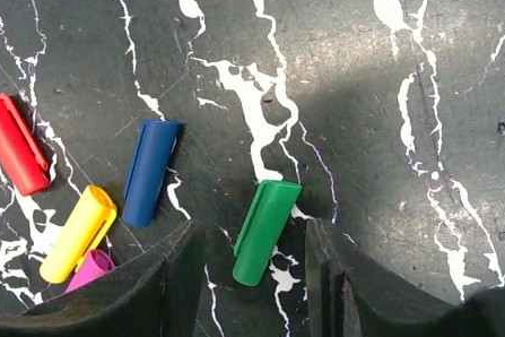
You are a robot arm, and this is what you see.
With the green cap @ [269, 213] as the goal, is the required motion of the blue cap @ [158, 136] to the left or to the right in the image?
right
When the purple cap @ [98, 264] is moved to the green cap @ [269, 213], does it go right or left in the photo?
right
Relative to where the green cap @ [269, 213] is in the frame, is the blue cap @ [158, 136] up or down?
up
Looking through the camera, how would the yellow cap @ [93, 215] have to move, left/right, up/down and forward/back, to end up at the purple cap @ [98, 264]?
right: 0.1cm; down: 1.9cm; forward: 0.4cm
